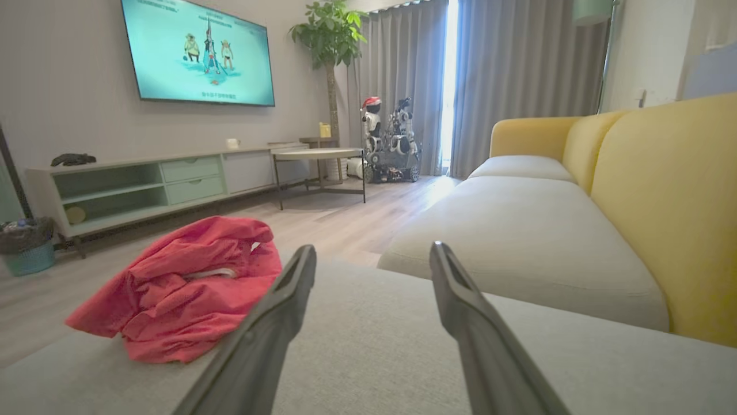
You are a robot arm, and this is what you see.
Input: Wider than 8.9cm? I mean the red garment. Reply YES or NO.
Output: YES.
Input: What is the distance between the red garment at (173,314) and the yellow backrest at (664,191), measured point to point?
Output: The direct distance between the red garment at (173,314) and the yellow backrest at (664,191) works out to 93.1cm.
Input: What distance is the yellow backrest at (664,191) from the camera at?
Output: Looking through the camera, the yellow backrest at (664,191) is about 59.4cm away.
